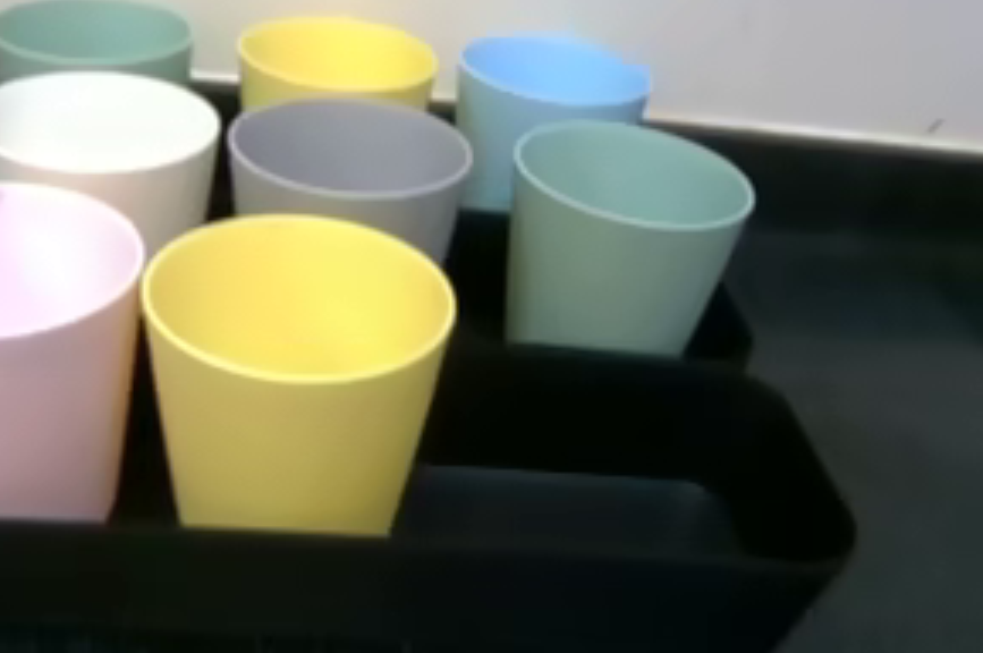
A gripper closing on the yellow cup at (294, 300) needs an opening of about 67 mm.
